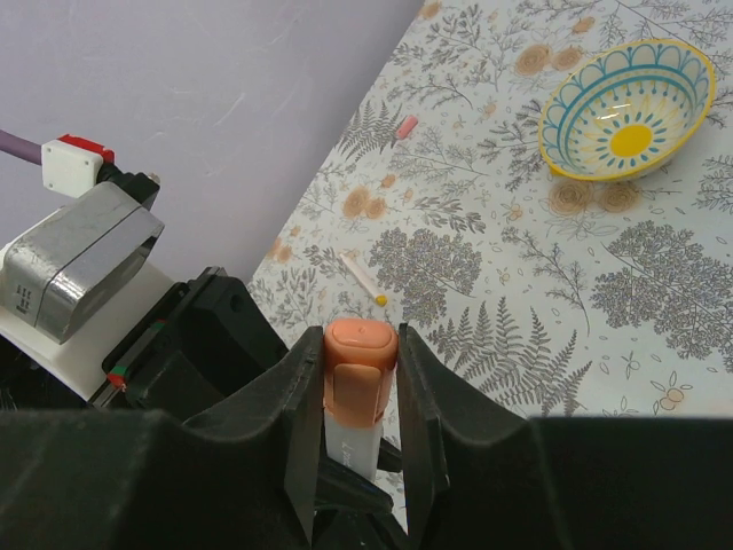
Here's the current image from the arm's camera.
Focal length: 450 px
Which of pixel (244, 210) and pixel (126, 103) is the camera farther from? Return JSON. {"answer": "pixel (244, 210)"}
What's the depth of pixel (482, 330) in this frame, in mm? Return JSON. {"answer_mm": 419}
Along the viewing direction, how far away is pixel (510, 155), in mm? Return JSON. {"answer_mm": 464}
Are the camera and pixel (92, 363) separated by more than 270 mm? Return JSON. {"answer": false}
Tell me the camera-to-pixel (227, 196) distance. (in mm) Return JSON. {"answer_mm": 663}
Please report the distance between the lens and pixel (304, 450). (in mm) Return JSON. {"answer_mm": 88}
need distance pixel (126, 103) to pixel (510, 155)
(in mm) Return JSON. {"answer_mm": 455}
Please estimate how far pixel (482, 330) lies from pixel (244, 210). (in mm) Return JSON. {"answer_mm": 428}
